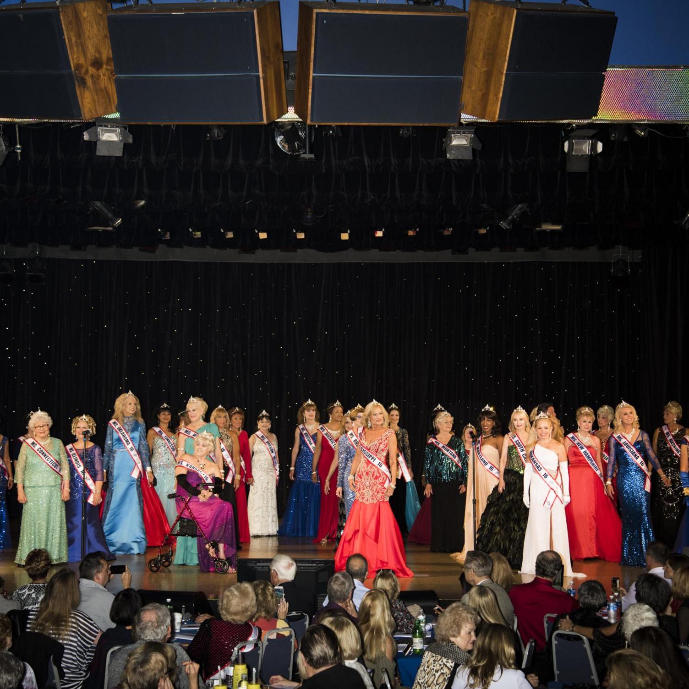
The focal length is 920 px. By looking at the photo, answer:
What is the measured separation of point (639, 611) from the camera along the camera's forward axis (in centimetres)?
421

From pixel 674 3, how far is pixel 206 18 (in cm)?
337

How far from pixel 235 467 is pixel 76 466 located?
6.45 ft

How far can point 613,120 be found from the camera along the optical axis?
680 cm

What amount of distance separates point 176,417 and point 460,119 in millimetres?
7691

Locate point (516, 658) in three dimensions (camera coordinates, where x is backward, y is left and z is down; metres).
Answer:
(-4.22, -0.79, 1.45)

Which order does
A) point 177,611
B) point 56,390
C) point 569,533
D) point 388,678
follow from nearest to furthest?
point 388,678
point 177,611
point 569,533
point 56,390

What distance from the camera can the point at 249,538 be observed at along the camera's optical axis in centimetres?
1084

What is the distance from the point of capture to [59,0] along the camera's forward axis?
206 inches

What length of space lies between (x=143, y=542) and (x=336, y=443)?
264 cm

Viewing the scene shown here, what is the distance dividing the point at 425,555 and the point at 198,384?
540cm

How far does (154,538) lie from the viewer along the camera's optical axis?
1014 centimetres

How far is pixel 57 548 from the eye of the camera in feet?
28.9

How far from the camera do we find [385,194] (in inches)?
343

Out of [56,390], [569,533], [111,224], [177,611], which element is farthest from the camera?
[56,390]

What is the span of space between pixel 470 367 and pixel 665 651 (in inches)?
413

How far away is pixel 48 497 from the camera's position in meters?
8.79

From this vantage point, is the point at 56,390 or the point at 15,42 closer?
the point at 15,42

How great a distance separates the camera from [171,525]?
10570mm

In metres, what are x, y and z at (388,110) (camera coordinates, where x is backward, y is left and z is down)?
(-5.61, -0.27, -1.44)

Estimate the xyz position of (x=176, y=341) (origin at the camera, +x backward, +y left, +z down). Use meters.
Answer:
(-13.95, 2.56, -0.05)

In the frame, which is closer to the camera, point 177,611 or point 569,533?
point 177,611

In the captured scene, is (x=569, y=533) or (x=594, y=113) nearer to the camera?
(x=594, y=113)
